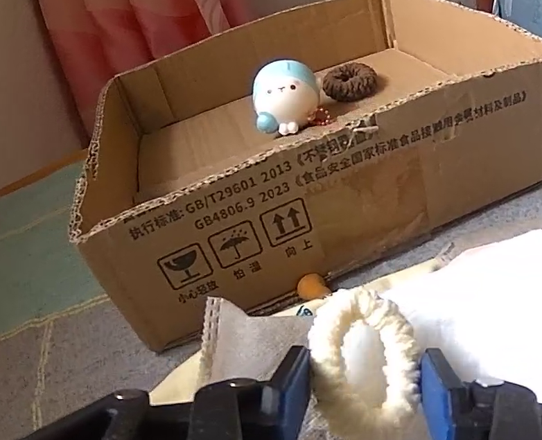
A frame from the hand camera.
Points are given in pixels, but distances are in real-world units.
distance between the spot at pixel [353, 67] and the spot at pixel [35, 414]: 12.7 inches.
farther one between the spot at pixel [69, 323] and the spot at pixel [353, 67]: The spot at pixel [353, 67].
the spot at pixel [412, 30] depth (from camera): 15.5 inches.
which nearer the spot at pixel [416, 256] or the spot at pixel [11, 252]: The spot at pixel [416, 256].
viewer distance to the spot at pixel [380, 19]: 16.9 inches.
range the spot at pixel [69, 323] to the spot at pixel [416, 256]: 7.9 inches.
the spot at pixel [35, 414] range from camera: 9.3 inches.
